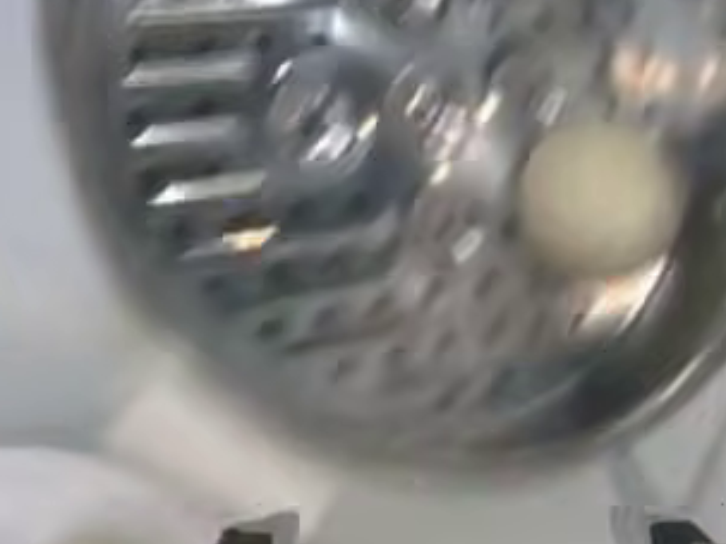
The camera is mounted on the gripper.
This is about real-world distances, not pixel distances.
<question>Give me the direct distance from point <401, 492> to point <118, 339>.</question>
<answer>0.195 metres.</answer>
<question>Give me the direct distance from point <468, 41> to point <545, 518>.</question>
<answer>0.325 metres.</answer>
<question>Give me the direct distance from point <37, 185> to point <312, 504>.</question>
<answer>0.238 metres.</answer>
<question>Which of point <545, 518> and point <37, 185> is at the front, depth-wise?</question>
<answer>Point <37, 185>.</answer>
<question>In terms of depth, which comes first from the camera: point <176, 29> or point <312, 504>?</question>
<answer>Point <176, 29>.</answer>
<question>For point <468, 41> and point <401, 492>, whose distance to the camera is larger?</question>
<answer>Point <401, 492>.</answer>
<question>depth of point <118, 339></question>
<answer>0.449 metres.</answer>
